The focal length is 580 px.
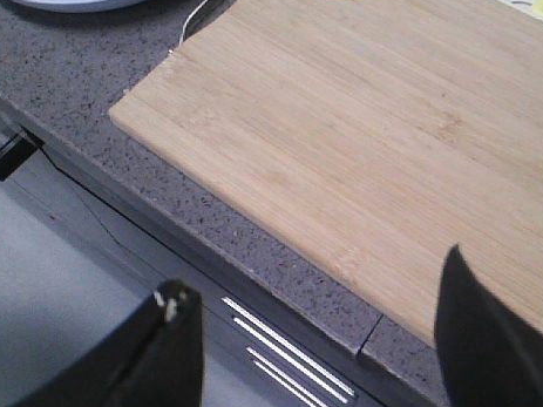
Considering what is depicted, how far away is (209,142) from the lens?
367 mm

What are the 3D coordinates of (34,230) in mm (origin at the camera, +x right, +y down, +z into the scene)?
(-508, 56, 1291)

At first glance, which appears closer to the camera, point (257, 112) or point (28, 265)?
point (257, 112)

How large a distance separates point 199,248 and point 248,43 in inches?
5.72

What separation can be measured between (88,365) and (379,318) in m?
0.262

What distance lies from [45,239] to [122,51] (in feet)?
3.123

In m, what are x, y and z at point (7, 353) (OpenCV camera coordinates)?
(-0.510, 0.288, 1.186)

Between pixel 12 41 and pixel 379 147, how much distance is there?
283mm

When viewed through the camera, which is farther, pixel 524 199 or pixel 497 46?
pixel 497 46

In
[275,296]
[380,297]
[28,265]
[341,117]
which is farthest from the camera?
[28,265]

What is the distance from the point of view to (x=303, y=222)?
34.0 cm

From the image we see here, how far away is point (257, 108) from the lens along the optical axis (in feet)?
1.234

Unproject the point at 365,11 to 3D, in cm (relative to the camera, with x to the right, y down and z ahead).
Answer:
(6.8, -13.9, 40.7)

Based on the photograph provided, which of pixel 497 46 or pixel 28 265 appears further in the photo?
pixel 28 265

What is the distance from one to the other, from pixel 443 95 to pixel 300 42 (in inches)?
4.15

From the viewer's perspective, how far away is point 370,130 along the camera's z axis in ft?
1.192

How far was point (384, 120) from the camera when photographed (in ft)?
1.201

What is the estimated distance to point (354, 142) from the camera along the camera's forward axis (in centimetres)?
36.1

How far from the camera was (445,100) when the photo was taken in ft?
1.214

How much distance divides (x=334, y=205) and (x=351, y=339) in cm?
7.6

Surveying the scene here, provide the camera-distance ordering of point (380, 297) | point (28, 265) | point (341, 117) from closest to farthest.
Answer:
point (380, 297), point (341, 117), point (28, 265)

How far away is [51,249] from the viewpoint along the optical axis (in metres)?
1.270

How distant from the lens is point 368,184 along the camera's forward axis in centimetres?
34.7
